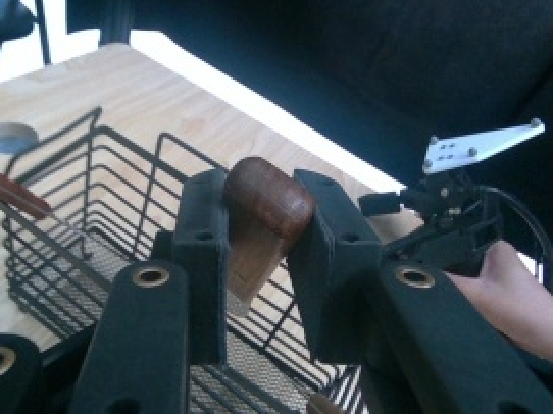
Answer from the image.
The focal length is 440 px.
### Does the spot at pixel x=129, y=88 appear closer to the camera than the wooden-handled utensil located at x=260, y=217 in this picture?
No

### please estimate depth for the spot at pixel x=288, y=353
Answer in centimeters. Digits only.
34.1

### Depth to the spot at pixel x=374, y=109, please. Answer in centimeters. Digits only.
130.9

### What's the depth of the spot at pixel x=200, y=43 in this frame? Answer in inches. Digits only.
58.4

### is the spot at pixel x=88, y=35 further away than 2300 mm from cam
No

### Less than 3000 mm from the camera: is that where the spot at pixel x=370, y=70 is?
Yes

